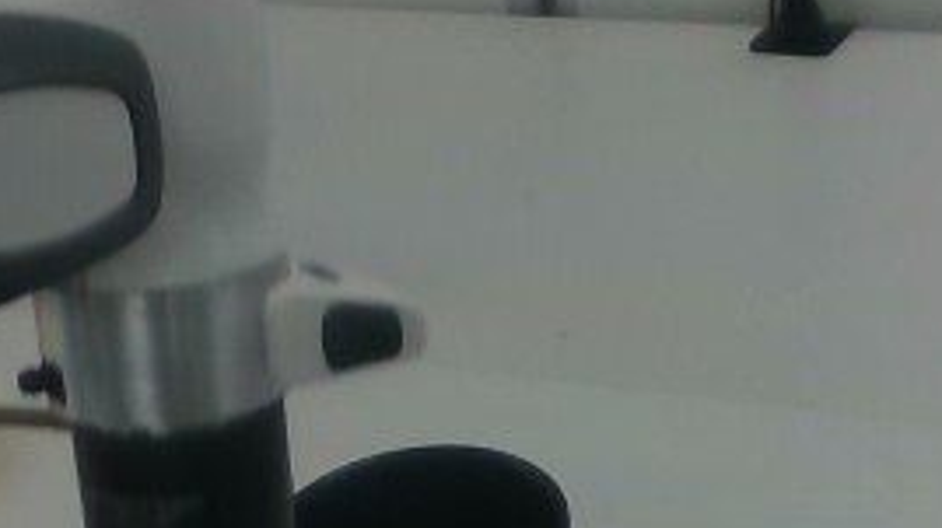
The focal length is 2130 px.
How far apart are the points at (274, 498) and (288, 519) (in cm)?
1.4
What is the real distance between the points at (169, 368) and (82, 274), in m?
0.041
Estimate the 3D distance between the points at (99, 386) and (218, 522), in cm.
6.3
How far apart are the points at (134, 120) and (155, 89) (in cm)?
2.2
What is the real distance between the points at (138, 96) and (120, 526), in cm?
15.4
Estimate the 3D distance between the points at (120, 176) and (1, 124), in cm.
4.4
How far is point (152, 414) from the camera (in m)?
0.695
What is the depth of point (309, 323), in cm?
71.6
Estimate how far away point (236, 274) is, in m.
0.690
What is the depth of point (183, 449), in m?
0.711
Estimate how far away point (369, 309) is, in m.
0.729
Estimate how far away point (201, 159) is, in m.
0.673
